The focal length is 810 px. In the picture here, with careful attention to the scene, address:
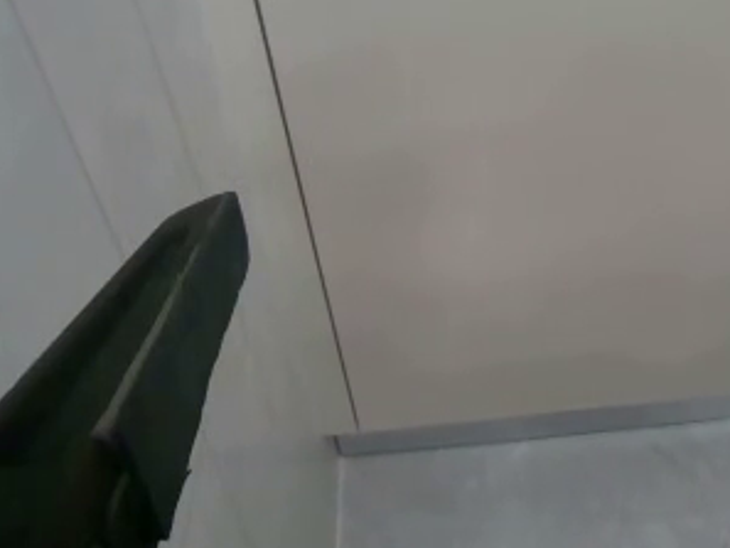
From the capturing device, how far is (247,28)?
50.9cm

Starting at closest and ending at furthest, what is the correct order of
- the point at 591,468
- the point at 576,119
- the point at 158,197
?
1. the point at 158,197
2. the point at 576,119
3. the point at 591,468

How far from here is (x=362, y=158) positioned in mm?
572

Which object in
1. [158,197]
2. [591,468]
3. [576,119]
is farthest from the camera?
[591,468]

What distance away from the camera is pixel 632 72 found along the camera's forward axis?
505 millimetres

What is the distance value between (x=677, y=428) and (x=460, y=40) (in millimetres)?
523

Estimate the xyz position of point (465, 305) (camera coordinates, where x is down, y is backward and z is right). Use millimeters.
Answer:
(26, -667, 86)

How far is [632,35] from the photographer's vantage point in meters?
0.48

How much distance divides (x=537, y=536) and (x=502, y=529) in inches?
1.35

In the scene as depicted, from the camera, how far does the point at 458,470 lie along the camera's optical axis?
82.8cm

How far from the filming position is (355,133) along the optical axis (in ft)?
1.83

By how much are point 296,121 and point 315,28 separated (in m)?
0.07

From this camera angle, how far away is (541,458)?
82.2 centimetres

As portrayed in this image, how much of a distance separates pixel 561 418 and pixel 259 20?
0.52 metres

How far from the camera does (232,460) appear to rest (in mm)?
500

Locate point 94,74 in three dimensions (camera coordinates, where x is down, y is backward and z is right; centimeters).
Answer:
(-7.5, -31.5, -9.9)

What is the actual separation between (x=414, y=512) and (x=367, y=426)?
0.343 ft

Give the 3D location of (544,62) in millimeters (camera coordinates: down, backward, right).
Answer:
(-137, -503, 117)

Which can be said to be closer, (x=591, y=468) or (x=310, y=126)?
(x=310, y=126)

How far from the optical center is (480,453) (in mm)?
835

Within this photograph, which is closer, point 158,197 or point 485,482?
point 158,197

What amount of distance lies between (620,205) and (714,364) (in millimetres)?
242

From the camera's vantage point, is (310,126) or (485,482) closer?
(310,126)
